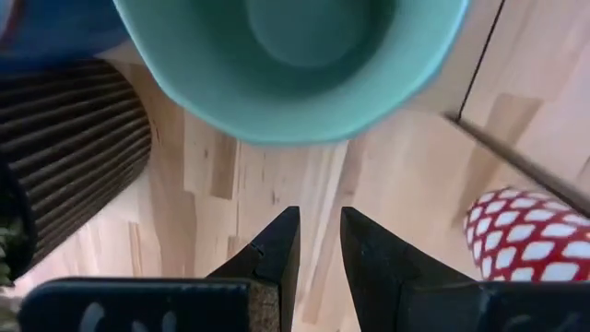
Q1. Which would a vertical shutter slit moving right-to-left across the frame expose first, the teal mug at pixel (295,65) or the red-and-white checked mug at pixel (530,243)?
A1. The red-and-white checked mug

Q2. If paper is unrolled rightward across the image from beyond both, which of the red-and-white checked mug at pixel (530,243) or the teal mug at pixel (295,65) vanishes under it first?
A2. The teal mug

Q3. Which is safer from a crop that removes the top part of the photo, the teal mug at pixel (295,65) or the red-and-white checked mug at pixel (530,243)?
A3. The red-and-white checked mug

